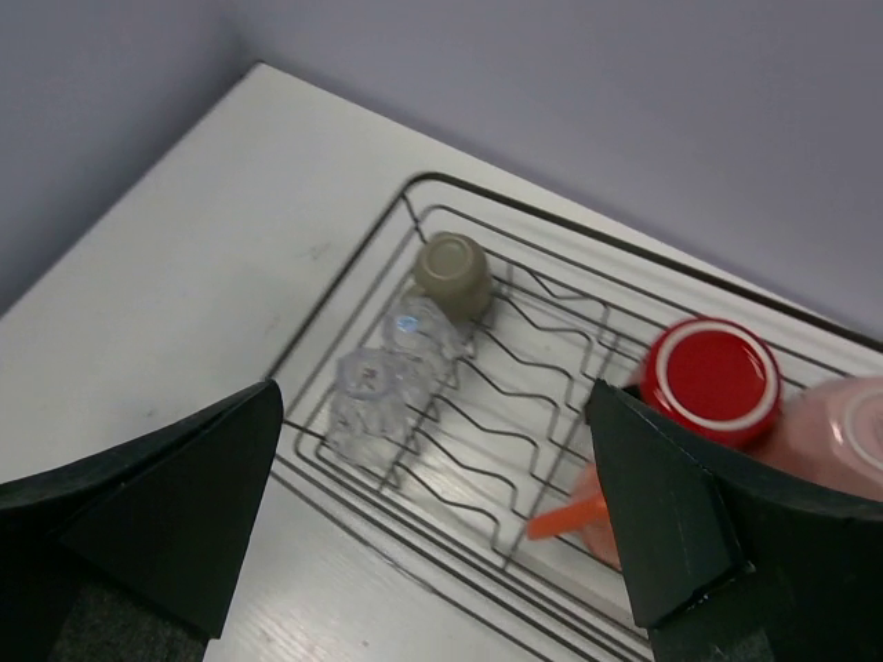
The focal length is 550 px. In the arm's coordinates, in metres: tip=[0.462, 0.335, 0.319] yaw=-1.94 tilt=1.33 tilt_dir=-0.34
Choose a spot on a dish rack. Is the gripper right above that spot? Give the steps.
Dish rack: pixel (494, 454)
Going straight down, the gripper lands at: (497, 522)
Offset right in the image ~ -0.001 m
Offset up in the image ~ 0.052 m
Image right, in the arm's axes = (cos(yaw), sin(yaw)) = (cos(-1.94), sin(-1.94)) = (-0.361, -0.933)
Image up, in the arm's axes = (-sin(yaw), cos(yaw)) = (0.933, -0.361)
Move = offset right * image right + offset up * image up = -0.001 * (-0.361, -0.933) + 0.052 * (0.933, -0.361) = (0.049, -0.018) m
New position = tip + move = (0.462, 0.335) + (0.049, -0.018) = (0.511, 0.317) m
Distance to move = sqrt(0.049**2 + (-0.018)**2) = 0.052 m
Lined up (within 0.02 m)? 0.052 >= 0.02, so no
